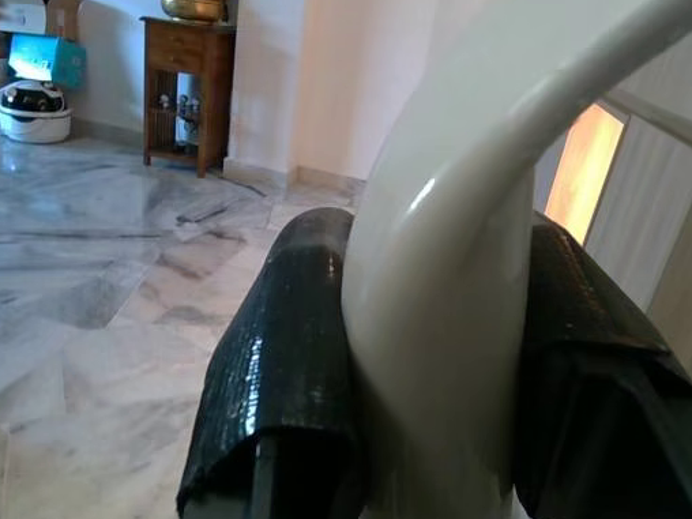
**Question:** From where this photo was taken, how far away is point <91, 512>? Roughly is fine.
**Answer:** approx. 943 millimeters

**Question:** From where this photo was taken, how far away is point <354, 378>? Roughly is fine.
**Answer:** approx. 61 millimeters

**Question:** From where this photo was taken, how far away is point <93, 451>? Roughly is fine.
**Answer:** approx. 1056 millimeters

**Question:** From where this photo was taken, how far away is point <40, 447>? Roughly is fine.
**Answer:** approx. 1049 millimeters

